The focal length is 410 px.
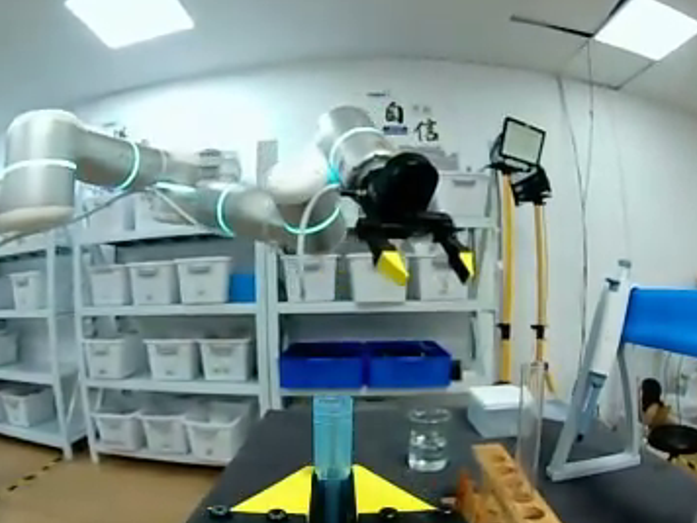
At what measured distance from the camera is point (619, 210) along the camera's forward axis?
255.1 cm

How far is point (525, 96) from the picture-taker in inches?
102.95

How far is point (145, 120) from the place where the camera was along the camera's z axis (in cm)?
267.5

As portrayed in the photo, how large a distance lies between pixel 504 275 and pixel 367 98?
4.894 ft

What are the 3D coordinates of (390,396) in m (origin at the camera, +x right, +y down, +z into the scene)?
(0.241, 0.755, 2.235)

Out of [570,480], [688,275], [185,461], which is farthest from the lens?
[688,275]

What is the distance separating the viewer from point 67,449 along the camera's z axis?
196.2 centimetres

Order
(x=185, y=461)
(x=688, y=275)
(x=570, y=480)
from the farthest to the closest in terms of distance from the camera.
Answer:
1. (x=688, y=275)
2. (x=185, y=461)
3. (x=570, y=480)

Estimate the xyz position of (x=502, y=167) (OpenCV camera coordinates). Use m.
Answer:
(0.735, -0.470, 1.870)

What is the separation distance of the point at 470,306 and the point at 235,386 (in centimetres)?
127.4

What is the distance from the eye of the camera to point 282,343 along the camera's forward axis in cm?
233.7

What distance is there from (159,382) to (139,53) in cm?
212.9

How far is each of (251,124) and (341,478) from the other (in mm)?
2800

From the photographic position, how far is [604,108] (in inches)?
103.15

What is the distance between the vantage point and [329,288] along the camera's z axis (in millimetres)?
2064

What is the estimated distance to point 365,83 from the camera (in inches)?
104.10

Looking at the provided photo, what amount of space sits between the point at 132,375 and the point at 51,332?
594mm

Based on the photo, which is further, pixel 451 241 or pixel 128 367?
pixel 128 367

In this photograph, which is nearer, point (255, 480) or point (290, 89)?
point (255, 480)

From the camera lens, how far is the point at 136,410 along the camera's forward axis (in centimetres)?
214.0

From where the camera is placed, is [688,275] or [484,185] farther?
[688,275]

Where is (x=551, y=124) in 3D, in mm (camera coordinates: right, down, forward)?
(1432, -1021, 2595)

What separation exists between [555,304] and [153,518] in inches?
103.84
